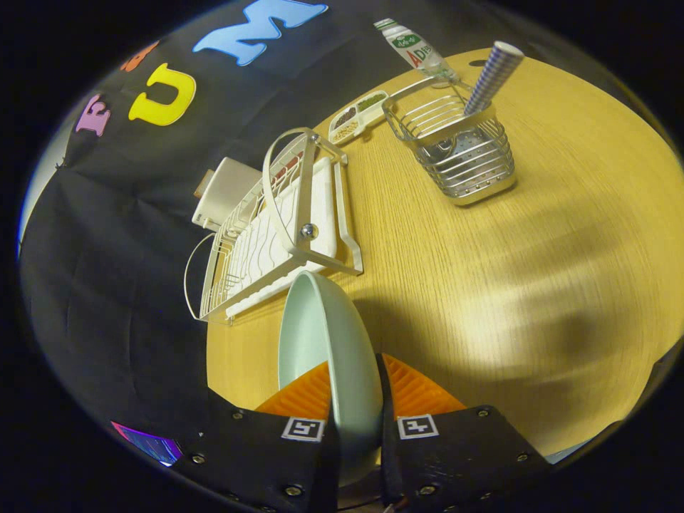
| camera range to the wooden table at (541, 249) (centimetres) | 12.5 |
| the surface at (247, 407) camera depth (centimetres) | 32.2 |
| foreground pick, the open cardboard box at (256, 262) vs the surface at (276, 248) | No open cardboard box in this image. |
| range the surface at (188, 196) to the white box at (224, 192) (centimetres) | 48.6 |
